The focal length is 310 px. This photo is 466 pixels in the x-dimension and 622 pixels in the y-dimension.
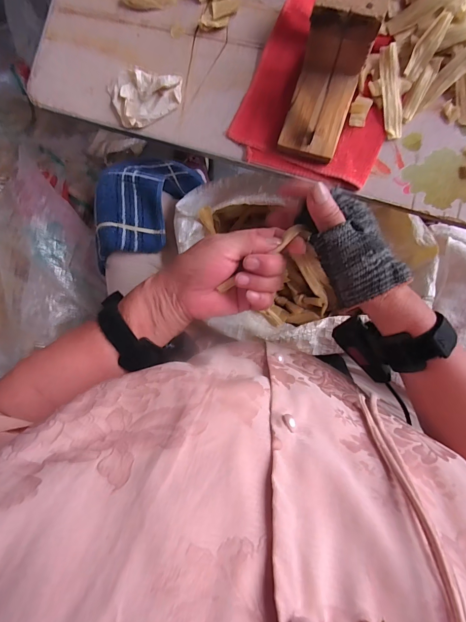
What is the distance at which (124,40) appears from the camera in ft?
1.175

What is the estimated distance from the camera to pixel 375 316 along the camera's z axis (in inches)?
10.72

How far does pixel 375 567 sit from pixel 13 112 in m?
1.029

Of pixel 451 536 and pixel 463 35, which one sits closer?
pixel 451 536

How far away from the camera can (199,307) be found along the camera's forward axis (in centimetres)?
28.6

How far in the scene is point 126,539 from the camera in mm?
126

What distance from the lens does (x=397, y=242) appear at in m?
0.410

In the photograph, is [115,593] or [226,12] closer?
[115,593]

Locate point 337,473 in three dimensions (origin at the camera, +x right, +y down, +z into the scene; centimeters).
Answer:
(5.7, 9.0, 17.2)

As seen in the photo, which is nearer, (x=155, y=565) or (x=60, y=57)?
(x=155, y=565)

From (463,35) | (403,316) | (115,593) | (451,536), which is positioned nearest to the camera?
(115,593)

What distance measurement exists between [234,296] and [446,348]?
0.181 meters

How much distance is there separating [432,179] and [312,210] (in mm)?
171

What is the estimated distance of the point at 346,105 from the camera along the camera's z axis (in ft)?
1.042

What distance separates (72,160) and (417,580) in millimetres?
656

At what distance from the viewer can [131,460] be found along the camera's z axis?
6.20 inches

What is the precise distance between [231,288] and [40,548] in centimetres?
22.0

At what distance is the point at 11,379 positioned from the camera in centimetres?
26.6

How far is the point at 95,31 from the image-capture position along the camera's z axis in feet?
1.179

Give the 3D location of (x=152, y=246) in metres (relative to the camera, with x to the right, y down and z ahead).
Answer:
(-0.106, -0.085, 0.404)

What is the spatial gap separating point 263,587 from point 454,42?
0.464 meters

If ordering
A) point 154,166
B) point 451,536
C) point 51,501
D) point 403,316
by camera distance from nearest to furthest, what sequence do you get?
point 51,501, point 451,536, point 403,316, point 154,166

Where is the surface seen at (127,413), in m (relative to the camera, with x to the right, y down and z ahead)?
(-0.063, 0.061, 0.185)
